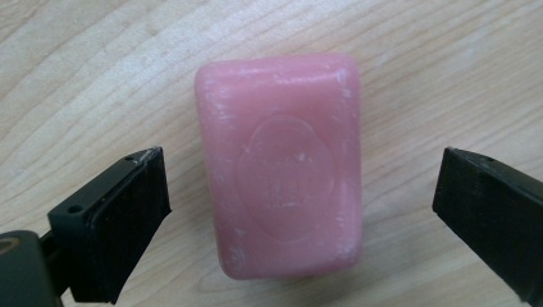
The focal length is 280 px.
### how wide would u say the pink soap bar is
In cm, please. No need to be exact. Number only.
5

### The pink soap bar, length end to end in cm? No need to be exact. Number only.
7

